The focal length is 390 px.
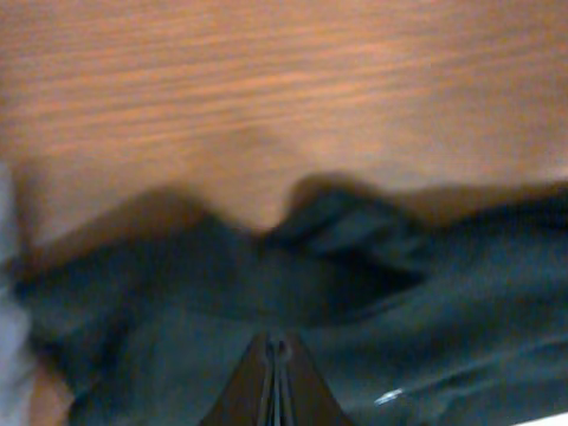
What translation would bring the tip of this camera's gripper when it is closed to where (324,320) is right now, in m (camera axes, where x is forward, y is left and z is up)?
(0.093, -0.022, -0.018)

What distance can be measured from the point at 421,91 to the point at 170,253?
0.156 metres

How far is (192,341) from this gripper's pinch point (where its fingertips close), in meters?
0.111

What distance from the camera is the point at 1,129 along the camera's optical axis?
185 mm

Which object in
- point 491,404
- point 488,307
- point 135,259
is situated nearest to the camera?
point 135,259

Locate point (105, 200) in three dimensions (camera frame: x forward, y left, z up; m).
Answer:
(0.198, 0.092, 0.006)

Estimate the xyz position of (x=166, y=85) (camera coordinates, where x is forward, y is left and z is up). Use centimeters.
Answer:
(19.0, 5.9, 6.3)

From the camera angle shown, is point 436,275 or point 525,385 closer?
point 436,275

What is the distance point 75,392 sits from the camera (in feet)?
0.644

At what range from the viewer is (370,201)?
0.662 feet

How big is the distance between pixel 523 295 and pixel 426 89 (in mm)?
125

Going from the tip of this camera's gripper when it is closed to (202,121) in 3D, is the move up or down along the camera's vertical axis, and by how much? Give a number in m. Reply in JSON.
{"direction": "up", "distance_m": 0.081}

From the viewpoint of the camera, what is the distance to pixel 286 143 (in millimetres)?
203

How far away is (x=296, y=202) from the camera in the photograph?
210 millimetres

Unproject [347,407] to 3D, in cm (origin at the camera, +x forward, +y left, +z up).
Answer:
(18.0, -3.0, -9.2)

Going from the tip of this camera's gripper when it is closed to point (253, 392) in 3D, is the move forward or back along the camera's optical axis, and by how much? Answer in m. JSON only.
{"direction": "back", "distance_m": 0.031}

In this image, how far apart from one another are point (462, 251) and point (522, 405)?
0.428 feet

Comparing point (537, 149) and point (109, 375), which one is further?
point (537, 149)

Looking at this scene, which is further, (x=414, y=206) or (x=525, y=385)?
(x=525, y=385)

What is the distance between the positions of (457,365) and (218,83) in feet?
0.632

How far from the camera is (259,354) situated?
0.078m

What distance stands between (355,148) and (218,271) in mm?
98

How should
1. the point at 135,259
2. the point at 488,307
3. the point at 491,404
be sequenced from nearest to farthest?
the point at 135,259, the point at 488,307, the point at 491,404

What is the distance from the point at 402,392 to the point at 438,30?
0.618ft

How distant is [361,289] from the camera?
0.195 metres

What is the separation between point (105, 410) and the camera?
0.625 ft

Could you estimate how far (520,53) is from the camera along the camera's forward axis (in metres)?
0.209
